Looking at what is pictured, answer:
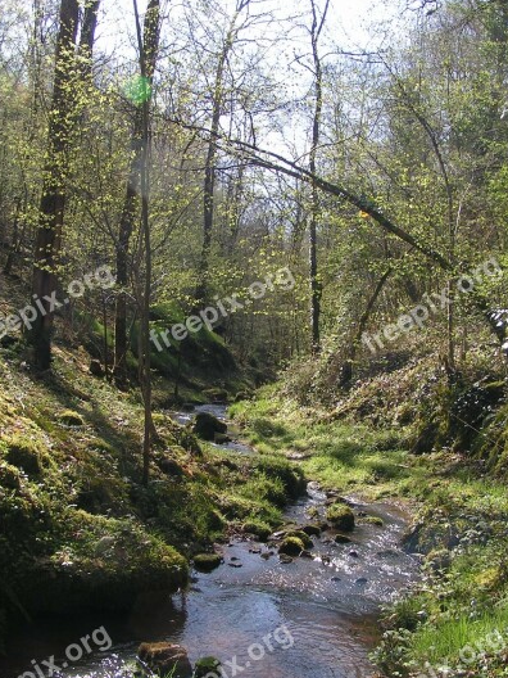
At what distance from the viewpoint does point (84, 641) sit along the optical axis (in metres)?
5.74

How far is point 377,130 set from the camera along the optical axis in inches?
680

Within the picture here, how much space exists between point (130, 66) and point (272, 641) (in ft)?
24.4

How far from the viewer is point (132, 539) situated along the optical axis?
6961 mm

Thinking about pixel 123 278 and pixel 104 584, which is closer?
pixel 104 584

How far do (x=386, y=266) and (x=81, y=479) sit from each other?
20.7 feet

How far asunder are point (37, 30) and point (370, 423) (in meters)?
14.0

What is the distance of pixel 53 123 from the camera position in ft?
35.3

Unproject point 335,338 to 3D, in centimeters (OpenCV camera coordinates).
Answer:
(238, -2, 1903)

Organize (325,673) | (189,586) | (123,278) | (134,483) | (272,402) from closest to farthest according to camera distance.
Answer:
(325,673)
(189,586)
(134,483)
(123,278)
(272,402)

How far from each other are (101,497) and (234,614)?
7.09 feet

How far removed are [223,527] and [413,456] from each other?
473 centimetres

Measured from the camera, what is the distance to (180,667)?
536 cm

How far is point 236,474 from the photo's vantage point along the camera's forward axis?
37.0 feet

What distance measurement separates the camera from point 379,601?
7.13 metres

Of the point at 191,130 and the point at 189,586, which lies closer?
the point at 189,586

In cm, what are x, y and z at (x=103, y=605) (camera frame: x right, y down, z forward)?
(-146, 259, 629)

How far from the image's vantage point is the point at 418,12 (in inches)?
420

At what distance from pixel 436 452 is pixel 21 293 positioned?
34.5 ft

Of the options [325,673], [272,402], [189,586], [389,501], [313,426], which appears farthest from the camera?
[272,402]

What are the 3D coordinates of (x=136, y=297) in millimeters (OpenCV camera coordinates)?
(-1681, -596, 9361)

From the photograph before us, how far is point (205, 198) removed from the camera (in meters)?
13.2

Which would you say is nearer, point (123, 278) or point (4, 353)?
point (4, 353)
